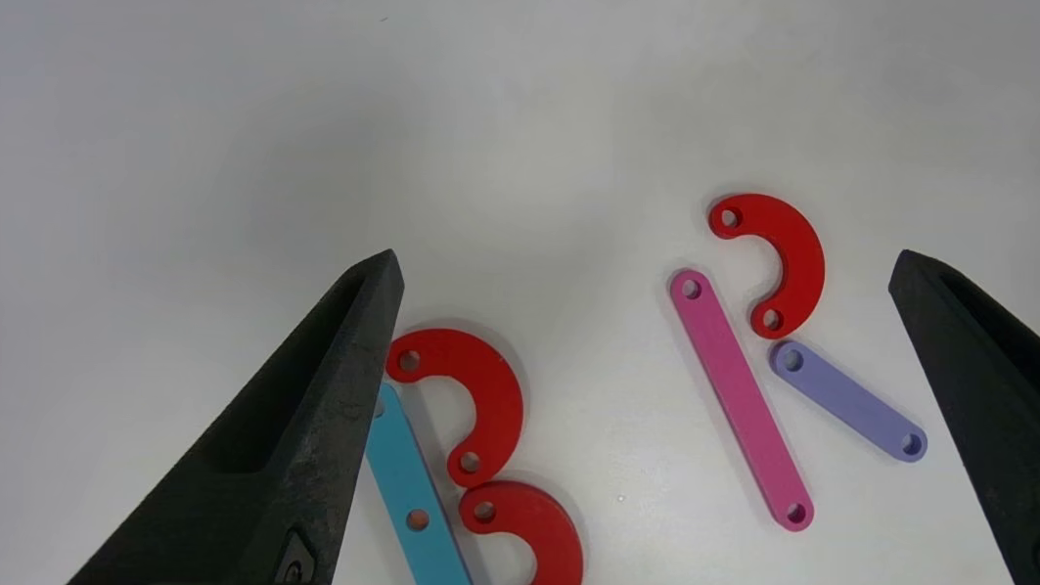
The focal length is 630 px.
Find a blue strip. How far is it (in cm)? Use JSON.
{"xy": [397, 466], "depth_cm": 26.2}
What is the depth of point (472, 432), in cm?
27.0
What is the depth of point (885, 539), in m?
0.30
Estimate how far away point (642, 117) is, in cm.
29.2
